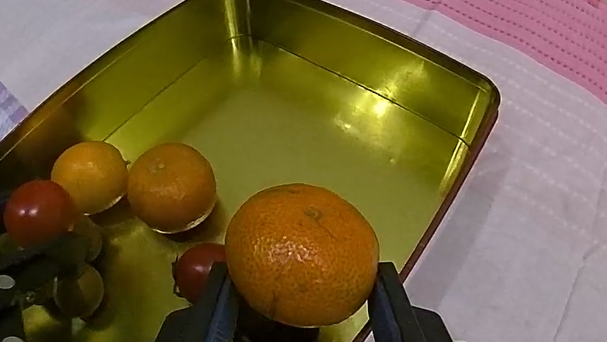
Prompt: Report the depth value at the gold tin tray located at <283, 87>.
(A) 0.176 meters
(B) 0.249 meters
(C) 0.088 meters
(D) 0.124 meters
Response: (B) 0.249 meters

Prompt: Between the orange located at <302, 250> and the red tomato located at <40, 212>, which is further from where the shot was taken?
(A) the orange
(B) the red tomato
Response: (B) the red tomato

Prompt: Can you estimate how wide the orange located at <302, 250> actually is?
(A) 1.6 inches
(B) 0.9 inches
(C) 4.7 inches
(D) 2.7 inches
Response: (A) 1.6 inches

